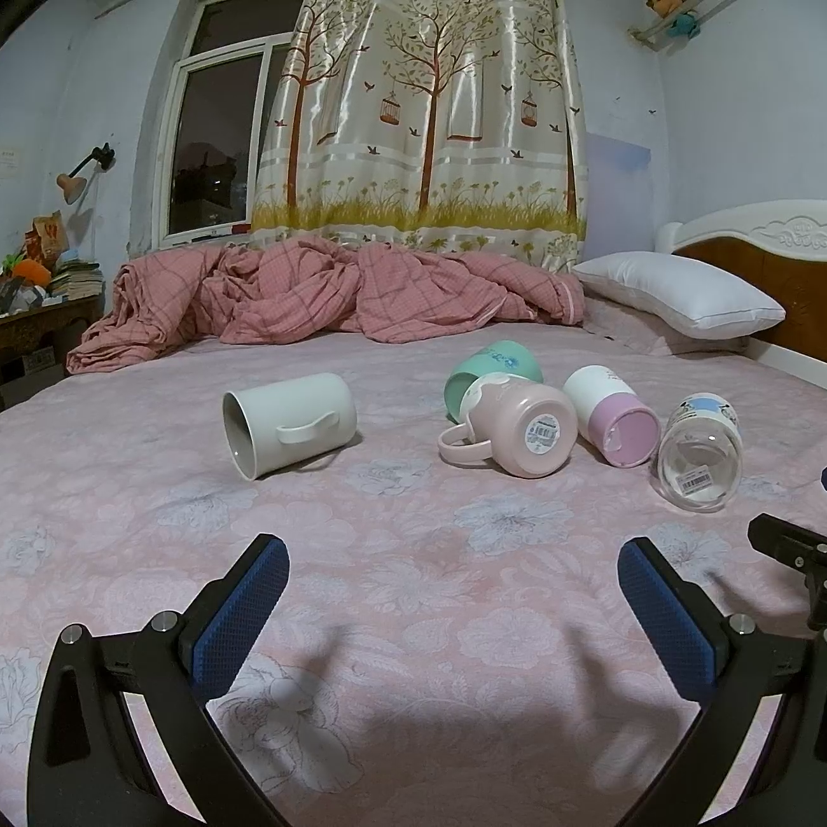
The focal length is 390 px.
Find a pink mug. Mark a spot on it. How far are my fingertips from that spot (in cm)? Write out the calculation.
Where the fingertips would meet: at (450, 526), depth: about 13.1 cm
Pink mug: at (517, 423), depth: about 31.1 cm
Ahead = object depth - fingertip depth = 31.1 - 13.1 = 18.0 cm
Right of the fingertips: about 5.3 cm
Down from the fingertips: about -3.6 cm
Distance = sqrt(ahead^2 + right^2 + down^2) = sqrt(18.0^2 + 5.3^2 + (-3.6)^2) = 19.1 cm
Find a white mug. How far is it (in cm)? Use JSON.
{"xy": [284, 423], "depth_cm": 29.8}
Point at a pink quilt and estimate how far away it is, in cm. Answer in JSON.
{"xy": [453, 661], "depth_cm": 15.0}
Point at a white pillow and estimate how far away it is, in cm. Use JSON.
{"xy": [701, 299], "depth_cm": 75.9}
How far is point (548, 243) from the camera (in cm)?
125.9
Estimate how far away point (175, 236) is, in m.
1.175
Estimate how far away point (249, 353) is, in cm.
78.2
